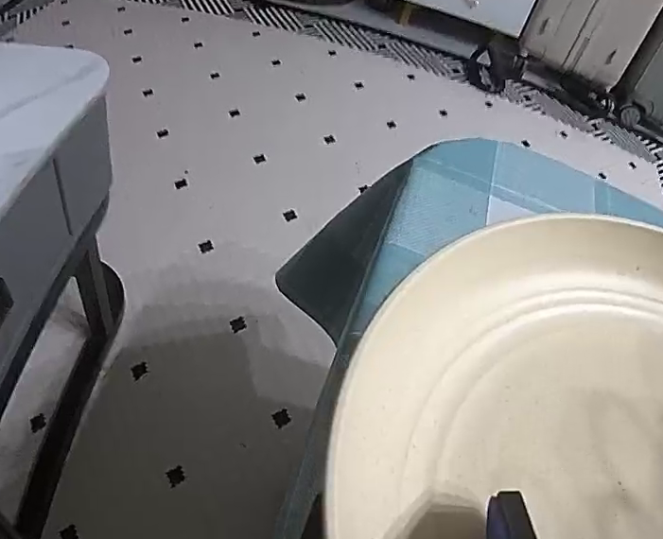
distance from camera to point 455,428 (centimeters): 13.4
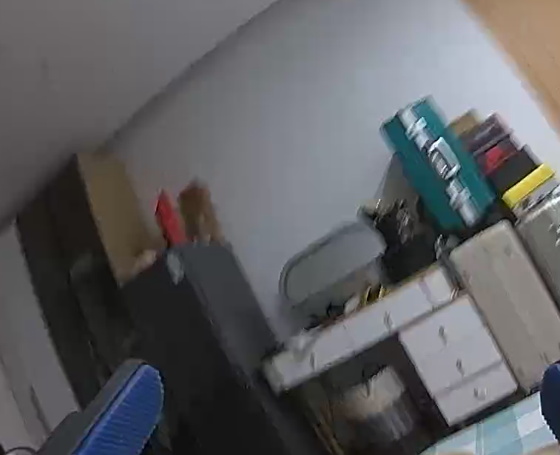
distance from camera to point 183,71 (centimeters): 284.6
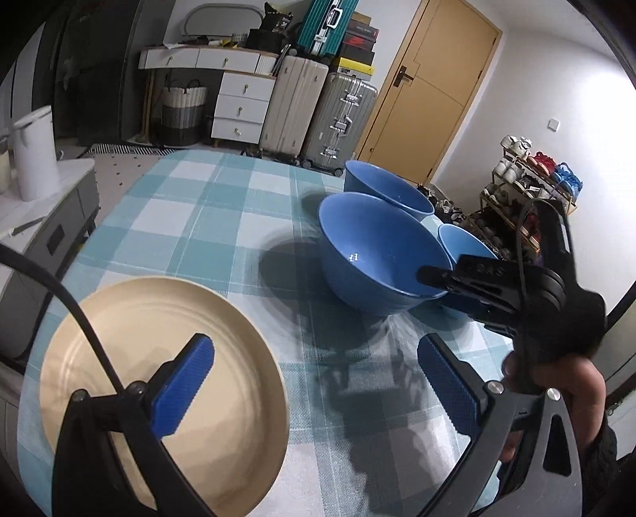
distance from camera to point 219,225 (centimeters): 30.5
